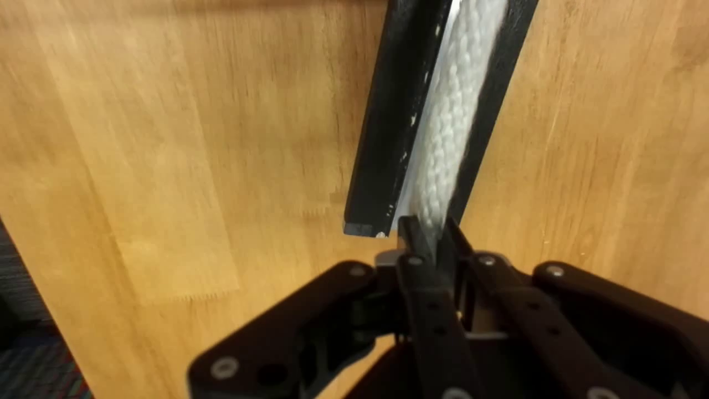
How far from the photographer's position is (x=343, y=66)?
25.0 cm

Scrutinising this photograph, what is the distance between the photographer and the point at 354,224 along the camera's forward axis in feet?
0.77

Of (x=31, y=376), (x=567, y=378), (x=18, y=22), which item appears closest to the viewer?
(x=567, y=378)

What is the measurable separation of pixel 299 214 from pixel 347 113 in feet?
0.27

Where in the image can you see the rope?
(454, 111)

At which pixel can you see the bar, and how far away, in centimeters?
(388, 138), 21.3 centimeters

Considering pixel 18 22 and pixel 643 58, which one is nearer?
pixel 18 22

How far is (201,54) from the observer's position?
0.784 ft

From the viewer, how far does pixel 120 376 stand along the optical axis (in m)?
0.34

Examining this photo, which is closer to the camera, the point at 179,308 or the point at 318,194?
the point at 318,194

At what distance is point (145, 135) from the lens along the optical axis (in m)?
0.26

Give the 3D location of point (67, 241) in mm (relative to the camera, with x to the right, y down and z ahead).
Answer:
(-201, 28, 284)

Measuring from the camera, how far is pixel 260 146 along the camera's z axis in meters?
0.27

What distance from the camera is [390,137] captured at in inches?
8.37

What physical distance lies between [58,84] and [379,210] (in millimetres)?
202

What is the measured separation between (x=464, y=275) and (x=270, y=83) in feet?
0.58

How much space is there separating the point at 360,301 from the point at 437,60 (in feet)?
0.43

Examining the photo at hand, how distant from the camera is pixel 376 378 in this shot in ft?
0.28

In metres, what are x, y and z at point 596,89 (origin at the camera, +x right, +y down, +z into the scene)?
(0.159, -0.074, 0.270)
